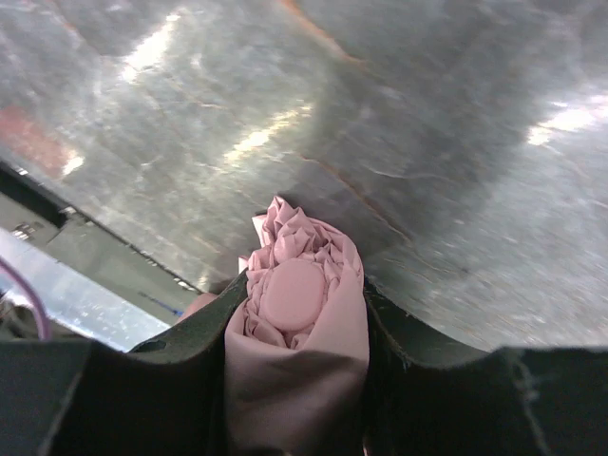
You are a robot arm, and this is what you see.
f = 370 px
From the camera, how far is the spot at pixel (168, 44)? approximately 0.091 m
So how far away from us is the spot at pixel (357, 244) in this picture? approximately 0.133 m
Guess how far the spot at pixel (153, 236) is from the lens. approximately 0.194 m
